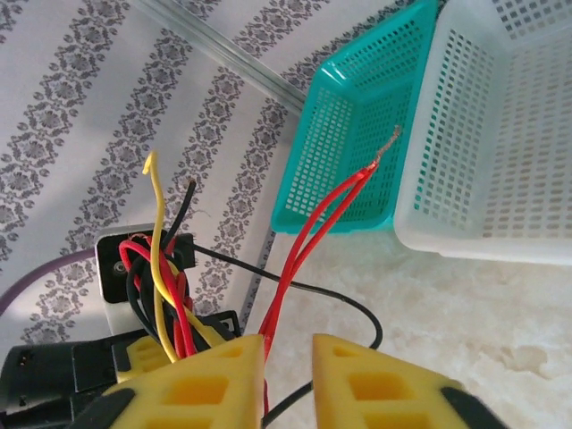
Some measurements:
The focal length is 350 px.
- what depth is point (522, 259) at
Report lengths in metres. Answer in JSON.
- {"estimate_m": 0.273}
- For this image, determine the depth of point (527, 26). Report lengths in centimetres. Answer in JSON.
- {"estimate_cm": 43.3}
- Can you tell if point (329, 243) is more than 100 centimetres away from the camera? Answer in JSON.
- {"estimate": false}
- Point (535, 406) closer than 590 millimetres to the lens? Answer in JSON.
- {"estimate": true}
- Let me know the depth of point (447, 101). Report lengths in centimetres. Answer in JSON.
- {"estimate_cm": 43.1}
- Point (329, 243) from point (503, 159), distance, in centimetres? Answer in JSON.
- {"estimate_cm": 30.2}
